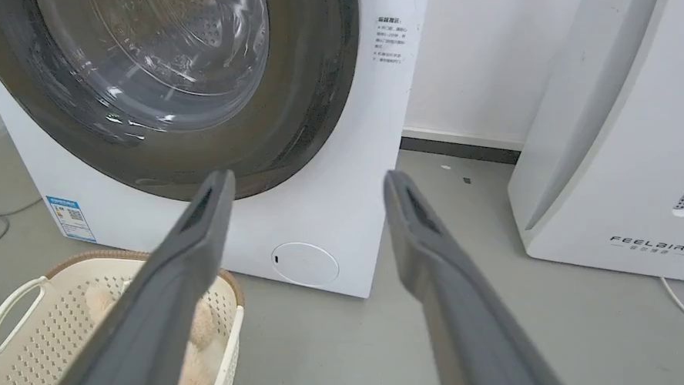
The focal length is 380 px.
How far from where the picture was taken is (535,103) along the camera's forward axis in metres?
0.93

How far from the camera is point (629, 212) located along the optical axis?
677mm

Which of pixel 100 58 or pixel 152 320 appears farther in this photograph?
pixel 100 58

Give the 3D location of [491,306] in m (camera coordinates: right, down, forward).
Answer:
(0.027, 0.021, 0.074)

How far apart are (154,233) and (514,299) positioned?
25.83 inches

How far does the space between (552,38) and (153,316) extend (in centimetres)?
97.5

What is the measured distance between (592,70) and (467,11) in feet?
1.08

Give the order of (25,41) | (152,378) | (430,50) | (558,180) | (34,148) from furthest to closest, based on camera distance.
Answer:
1. (430,50)
2. (558,180)
3. (34,148)
4. (25,41)
5. (152,378)

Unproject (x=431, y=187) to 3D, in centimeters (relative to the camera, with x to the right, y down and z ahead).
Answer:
(21.9, -1.5, 96.0)

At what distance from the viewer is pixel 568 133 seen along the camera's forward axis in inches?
26.12

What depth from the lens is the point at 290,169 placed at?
1.482ft

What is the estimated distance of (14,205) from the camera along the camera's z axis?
808mm

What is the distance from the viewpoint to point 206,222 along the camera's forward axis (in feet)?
0.29

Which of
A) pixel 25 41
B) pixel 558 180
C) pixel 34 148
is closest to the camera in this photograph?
pixel 25 41

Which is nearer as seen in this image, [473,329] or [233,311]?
[473,329]

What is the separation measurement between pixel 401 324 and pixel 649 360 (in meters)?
0.40

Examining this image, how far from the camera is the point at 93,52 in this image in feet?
1.55

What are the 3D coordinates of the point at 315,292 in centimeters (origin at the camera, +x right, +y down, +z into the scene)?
(-5.0, 18.2, 70.6)

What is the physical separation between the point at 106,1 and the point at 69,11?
5.4 cm

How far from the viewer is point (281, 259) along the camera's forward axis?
637 mm

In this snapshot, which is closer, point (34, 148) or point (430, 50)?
point (34, 148)

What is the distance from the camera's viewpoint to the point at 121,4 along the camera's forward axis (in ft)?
1.43

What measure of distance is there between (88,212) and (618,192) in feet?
2.96
